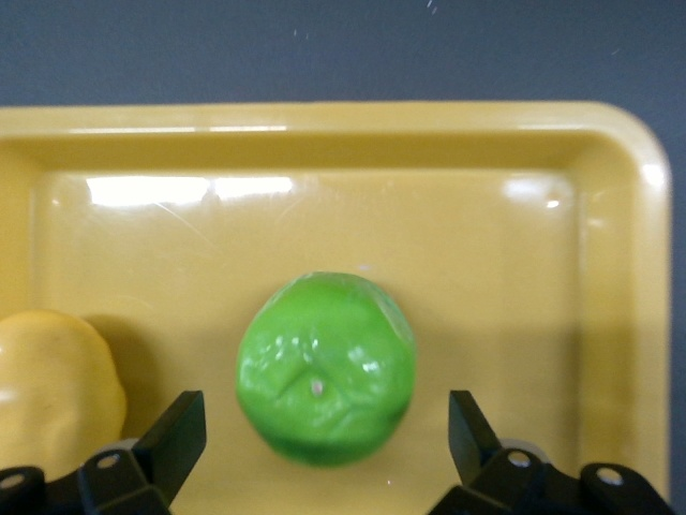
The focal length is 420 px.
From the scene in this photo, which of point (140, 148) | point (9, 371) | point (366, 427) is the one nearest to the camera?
point (366, 427)

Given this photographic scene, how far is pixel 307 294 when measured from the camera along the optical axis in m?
0.148

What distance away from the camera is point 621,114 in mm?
178

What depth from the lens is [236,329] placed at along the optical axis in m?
0.212

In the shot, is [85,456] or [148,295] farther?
[148,295]

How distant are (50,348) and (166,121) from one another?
0.113m

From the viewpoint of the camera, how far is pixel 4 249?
0.677 feet

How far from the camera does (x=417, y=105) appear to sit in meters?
0.183

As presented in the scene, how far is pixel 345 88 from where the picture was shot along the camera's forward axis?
8.28 inches

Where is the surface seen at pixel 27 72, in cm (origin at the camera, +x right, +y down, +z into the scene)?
(-16.8, -9.9, 21.7)

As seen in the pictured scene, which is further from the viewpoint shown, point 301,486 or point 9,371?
point 301,486

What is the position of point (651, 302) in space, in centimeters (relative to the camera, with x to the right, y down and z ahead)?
(13.2, 1.8, 17.7)

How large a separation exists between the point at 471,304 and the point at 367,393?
0.092 metres

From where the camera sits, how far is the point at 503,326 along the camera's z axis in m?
0.206

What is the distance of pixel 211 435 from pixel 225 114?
15.9cm

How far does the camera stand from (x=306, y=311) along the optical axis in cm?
14.3

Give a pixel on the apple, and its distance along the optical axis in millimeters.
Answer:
(324, 368), 137 millimeters

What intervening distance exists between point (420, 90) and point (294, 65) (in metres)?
0.066
